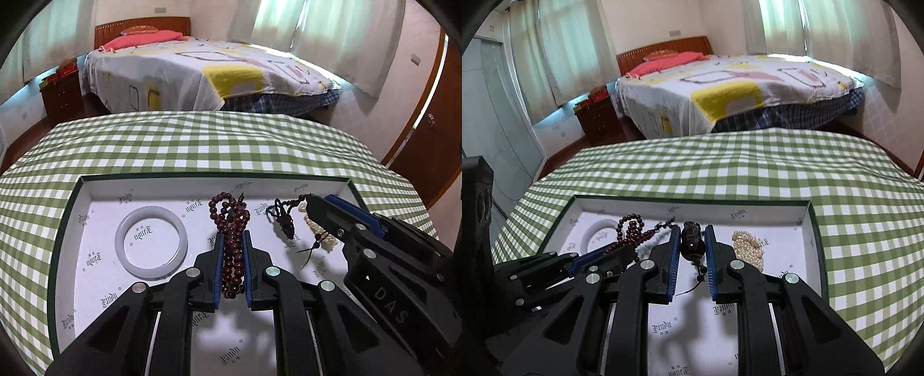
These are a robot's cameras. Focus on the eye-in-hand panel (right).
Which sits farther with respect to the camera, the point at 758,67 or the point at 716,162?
the point at 758,67

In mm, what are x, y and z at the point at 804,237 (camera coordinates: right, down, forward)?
(116, 53, 156)

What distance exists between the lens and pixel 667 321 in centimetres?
12.8

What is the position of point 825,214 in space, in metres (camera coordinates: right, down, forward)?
(0.159, 0.034, 0.171)

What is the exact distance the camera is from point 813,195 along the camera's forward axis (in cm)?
19.2

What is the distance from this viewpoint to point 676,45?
1893 millimetres

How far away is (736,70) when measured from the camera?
2.084ft

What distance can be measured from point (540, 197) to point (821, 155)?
0.661 meters

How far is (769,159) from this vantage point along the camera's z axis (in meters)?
0.263

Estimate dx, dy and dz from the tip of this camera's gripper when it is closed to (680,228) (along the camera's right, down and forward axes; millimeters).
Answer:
(-15, 11, 72)

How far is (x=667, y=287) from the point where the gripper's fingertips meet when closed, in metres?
0.063

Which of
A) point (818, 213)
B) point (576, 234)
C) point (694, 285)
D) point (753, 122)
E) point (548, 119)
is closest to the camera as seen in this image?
point (694, 285)

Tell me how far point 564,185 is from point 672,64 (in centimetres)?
181.8

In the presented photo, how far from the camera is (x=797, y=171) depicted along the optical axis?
0.222 m

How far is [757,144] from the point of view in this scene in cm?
32.6

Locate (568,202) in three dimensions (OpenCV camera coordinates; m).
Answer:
(-0.199, 0.025, 0.234)

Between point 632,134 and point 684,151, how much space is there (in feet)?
5.323

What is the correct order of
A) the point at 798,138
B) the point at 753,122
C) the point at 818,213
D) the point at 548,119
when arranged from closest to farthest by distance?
the point at 818,213 → the point at 798,138 → the point at 753,122 → the point at 548,119

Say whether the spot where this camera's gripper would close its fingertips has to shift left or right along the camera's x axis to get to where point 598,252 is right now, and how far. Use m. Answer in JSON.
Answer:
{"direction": "left", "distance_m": 0.082}

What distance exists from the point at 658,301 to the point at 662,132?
69.5 centimetres

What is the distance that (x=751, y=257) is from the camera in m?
0.139

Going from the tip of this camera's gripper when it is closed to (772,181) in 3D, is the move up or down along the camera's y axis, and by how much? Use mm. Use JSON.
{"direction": "up", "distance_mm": 43}

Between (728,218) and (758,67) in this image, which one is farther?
(758,67)

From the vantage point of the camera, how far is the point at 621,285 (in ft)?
0.206

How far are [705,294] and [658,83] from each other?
72.3 centimetres

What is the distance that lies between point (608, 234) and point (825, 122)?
1.031 meters

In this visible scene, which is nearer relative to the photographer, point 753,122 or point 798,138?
point 798,138
